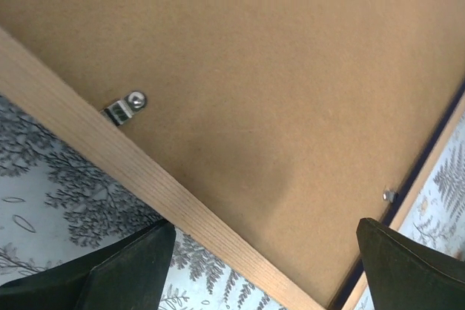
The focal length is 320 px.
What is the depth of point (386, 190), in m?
0.253
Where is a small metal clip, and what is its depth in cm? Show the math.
Location: (129, 105)
Edges: (108, 119), (145, 95)
Size in the image = √((145 - 108)² + (119 - 95)²) = 44 px
Physical size ≈ 1.7 cm
Distance = focal length × physical size / size in the image = 320 × 1.7 / 44 = 12.4 cm
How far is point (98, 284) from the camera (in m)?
0.083
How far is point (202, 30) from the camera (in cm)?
14.0
